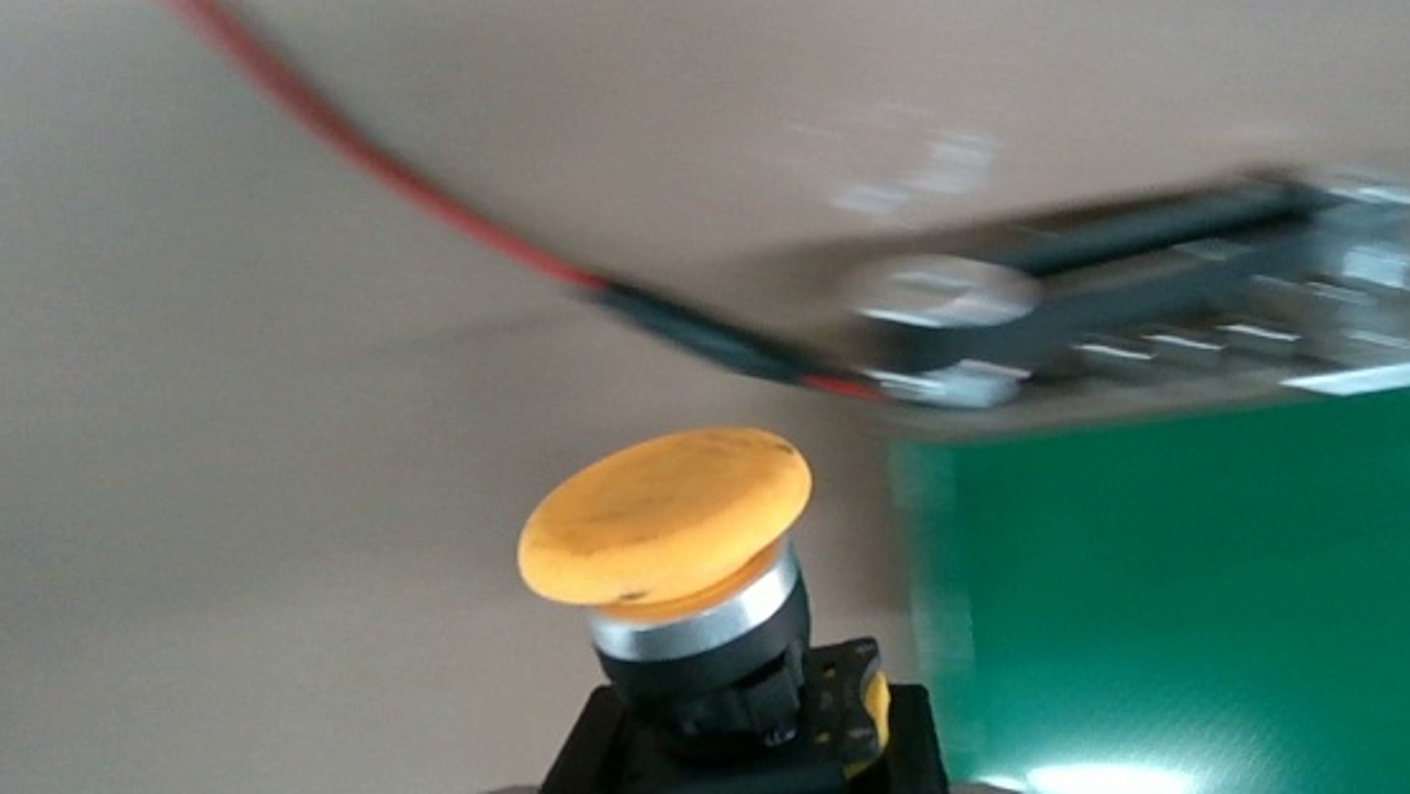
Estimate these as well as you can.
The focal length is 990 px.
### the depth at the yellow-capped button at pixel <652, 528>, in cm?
11.9 centimeters

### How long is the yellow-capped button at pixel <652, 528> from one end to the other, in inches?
1.5 inches

